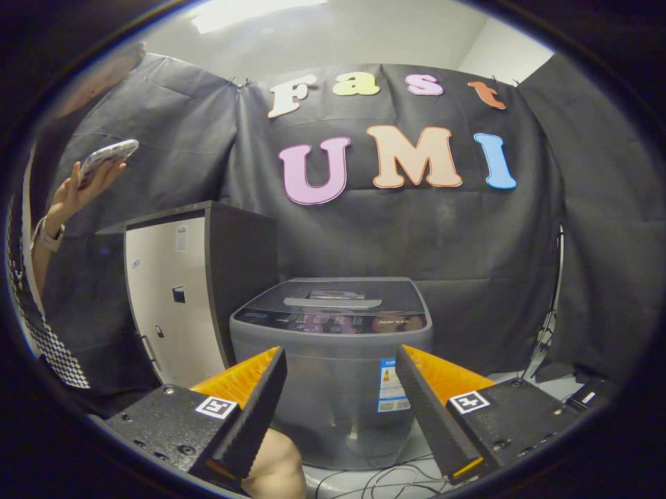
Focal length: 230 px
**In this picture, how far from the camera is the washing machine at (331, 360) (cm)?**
Maybe 27.7 centimeters.

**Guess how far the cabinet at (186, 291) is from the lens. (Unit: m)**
It's about 0.344 meters away.

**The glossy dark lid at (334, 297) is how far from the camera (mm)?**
Maybe 473 millimeters.

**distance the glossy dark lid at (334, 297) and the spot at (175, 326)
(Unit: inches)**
13.7 inches or so.

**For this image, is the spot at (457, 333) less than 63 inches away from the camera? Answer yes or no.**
yes

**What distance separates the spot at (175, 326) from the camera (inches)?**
13.9 inches, roughly.

